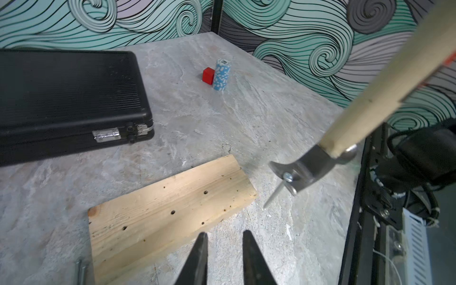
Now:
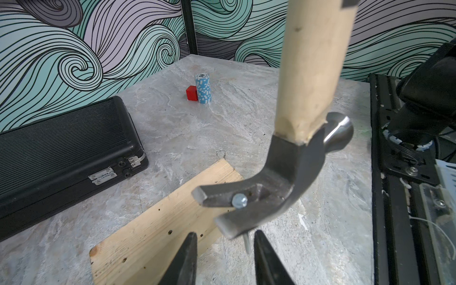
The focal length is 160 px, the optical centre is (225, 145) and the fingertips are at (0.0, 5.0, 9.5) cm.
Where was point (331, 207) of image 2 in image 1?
[314, 226]
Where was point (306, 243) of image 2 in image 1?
[288, 251]
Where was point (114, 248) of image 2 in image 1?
[115, 214]
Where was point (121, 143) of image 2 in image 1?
[134, 108]
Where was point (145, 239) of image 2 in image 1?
[147, 213]
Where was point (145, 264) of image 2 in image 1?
[145, 237]
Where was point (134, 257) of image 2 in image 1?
[135, 228]
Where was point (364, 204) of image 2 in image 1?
[341, 230]
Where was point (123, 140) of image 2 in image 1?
[135, 105]
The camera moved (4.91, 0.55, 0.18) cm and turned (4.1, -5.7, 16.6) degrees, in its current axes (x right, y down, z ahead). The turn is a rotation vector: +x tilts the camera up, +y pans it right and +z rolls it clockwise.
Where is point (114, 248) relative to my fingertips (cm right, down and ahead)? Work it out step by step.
Match in image 1: (115, 214)
Lens distortion: small
Without the rotation = (115, 214) rotated by (-4.1, 5.7, -16.6) degrees = (158, 250)
Disparity in x = 158 − 114 = 44 px
Pixels from centre = 158 − 225 = -67 px
Depth = (focal length × move right − pixels from centre × move ahead) ÷ disparity = (160 × 4.91 − (-67) × 0.18) ÷ 44 = (785.6 − (-12.06)) ÷ 44 = 797.66 ÷ 44 = 18.1 cm
Right of the camera ≈ -12.6 cm
Down from the camera ≈ 11.0 cm
Offset = (right, down, depth) − fingertips = (-12.6, 11.0, 18.1) − (0.0, 5.0, 9.5) = (-12.6, 6.0, 8.6) cm
Between the fingers? no
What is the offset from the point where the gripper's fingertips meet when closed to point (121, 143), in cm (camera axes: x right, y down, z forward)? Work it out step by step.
Match in image 1: (134, 108)
Lens distortion: small
Without the rotation = (134, 108) rotated by (-4.1, 5.7, -16.6) degrees = (150, 145)
Disparity in x = 150 − 121 = 29 px
Pixels from centre = 150 − 225 = -75 px
Depth = (focal length × move right − pixels from centre × move ahead) ÷ disparity = (160 × 4.91 − (-75) × 0.18) ÷ 29 = (785.6 − (-13.5)) ÷ 29 = 799.1 ÷ 29 = 27.6 cm
Right of the camera = (x − centre x) × depth ÷ focal length = (121 − 225) × 27.6 ÷ 160 = -17.9 cm
Down from the camera = (y − centre y) × depth ÷ focal length = (143 − 145) × 27.6 ÷ 160 = -0.3 cm
Offset = (right, down, depth) − fingertips = (-17.9, -0.3, 27.6) − (0.0, 5.0, 9.5) = (-17.9, -5.3, 18.1) cm
Between the fingers? no
